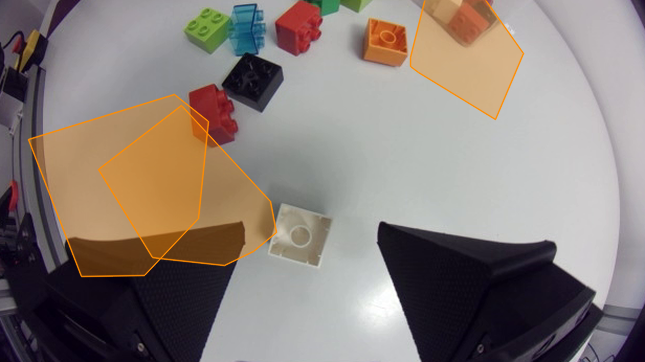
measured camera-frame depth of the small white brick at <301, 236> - 0.137 m.
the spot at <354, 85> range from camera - 0.170 m.
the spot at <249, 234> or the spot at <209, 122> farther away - The spot at <249, 234>.
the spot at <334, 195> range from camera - 0.161 m.
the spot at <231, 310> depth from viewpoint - 0.146 m.
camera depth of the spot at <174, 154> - 0.155 m.
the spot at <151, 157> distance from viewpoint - 0.153 m.
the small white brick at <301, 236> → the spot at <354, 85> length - 0.117 m.
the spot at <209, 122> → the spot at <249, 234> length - 0.078 m.
